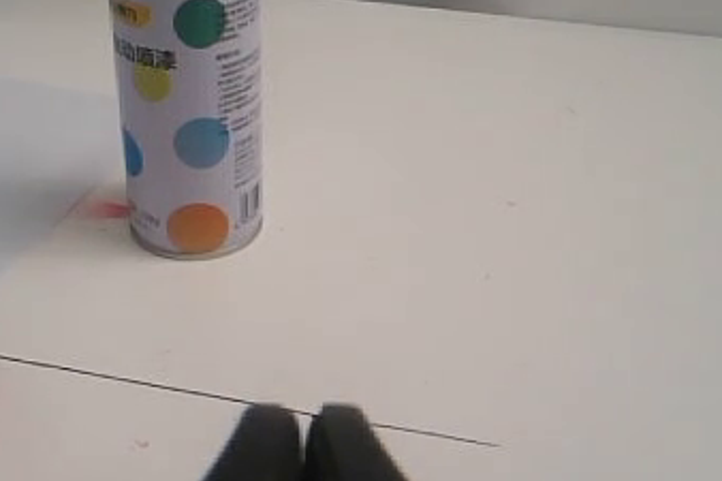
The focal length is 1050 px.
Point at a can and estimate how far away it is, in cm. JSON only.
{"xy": [184, 92], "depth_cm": 41.7}
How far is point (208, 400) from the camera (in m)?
0.389
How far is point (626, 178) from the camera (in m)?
0.529
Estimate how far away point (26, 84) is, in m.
0.608
